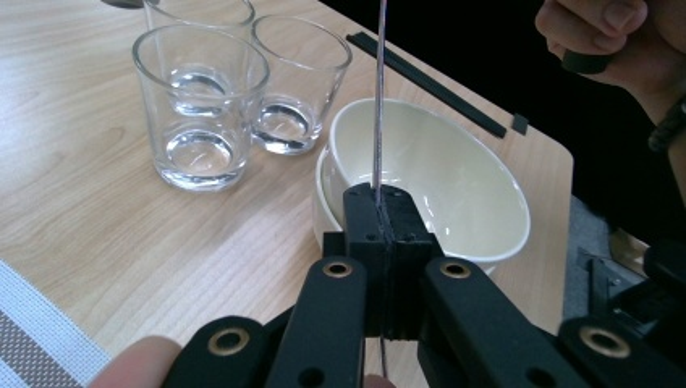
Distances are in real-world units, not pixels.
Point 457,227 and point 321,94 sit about 134 mm from each other.
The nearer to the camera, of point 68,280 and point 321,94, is point 68,280.
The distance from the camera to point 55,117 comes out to 244 mm.
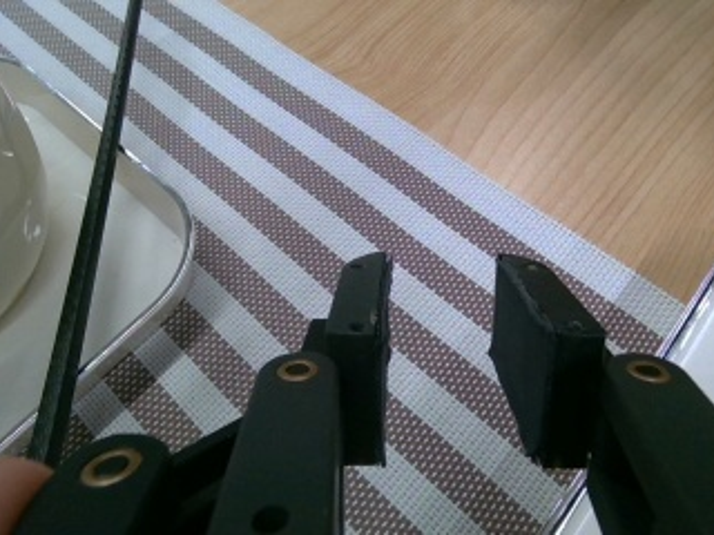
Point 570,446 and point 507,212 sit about 106 mm from each other.
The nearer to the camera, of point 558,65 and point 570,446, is point 570,446.
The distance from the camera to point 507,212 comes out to 168 mm.
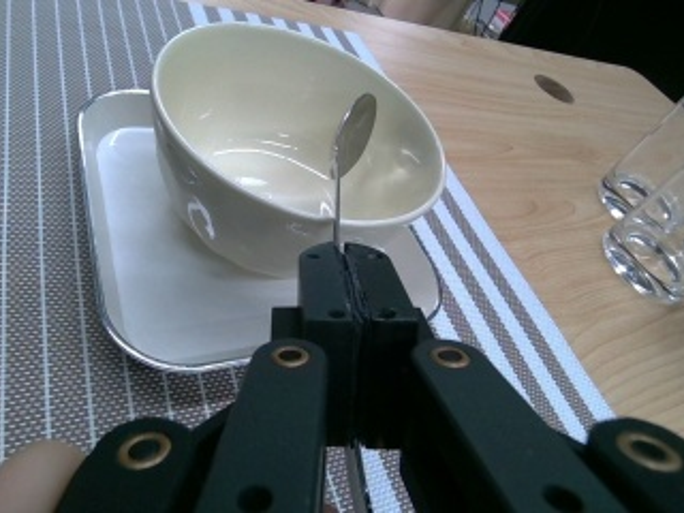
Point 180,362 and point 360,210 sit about 106 mm from each other.
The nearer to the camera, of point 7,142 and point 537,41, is point 7,142.
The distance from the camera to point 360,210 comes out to 221 mm.
